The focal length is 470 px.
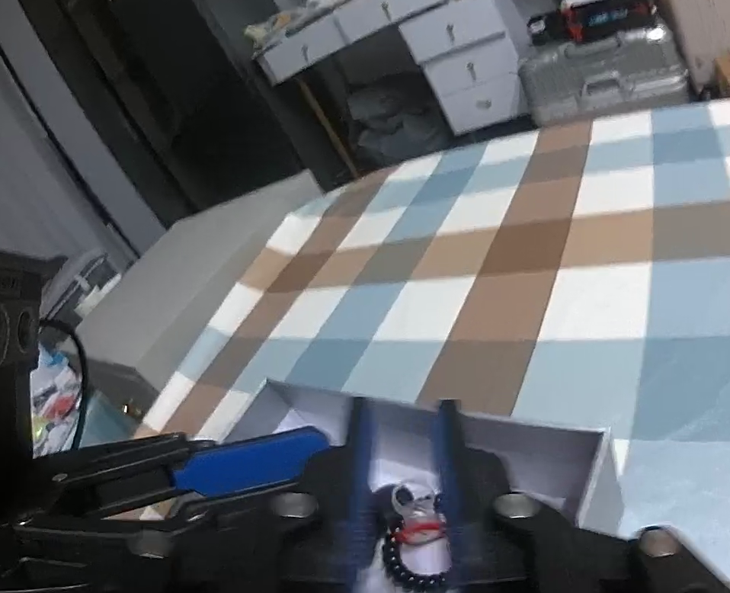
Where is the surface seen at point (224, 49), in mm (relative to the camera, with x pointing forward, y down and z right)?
(1697, -1014, -601)

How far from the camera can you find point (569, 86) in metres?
1.124

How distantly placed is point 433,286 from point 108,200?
3.130 metres

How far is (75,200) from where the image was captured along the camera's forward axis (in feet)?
9.307

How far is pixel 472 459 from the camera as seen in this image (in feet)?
0.314

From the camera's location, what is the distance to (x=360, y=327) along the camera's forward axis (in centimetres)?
36.7

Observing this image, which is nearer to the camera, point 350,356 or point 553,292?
point 553,292

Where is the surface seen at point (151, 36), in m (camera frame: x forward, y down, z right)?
(1.759, -1.181, -1.007)

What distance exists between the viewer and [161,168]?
96.61 inches

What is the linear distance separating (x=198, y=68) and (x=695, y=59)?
1920 mm

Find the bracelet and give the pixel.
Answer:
(414,568)

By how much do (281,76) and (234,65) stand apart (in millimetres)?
217

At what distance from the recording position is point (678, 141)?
0.329 m

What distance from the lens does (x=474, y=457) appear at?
9.6 cm

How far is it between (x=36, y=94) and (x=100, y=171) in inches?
30.23

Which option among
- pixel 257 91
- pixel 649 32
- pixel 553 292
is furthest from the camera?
pixel 257 91

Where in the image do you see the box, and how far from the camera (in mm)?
(604, 473), 125 mm

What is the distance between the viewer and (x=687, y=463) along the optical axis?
15.6 centimetres
